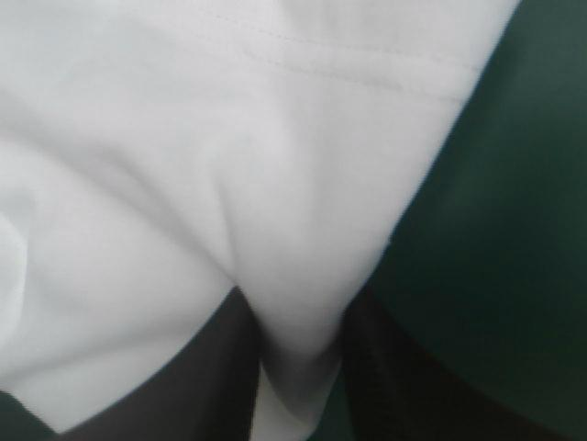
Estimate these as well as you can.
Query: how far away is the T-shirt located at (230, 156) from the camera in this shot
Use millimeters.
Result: About 129 millimeters from the camera.
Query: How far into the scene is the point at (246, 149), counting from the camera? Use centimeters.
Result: Looks like 12.8 centimeters.
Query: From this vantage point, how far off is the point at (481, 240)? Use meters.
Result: Estimated at 0.113 meters.
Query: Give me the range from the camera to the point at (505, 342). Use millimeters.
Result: The camera is 114 millimeters from the point at (505, 342).
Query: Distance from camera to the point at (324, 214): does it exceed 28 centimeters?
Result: No.
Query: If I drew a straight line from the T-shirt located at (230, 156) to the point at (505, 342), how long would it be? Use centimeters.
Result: Around 8.7 centimeters, point to point.
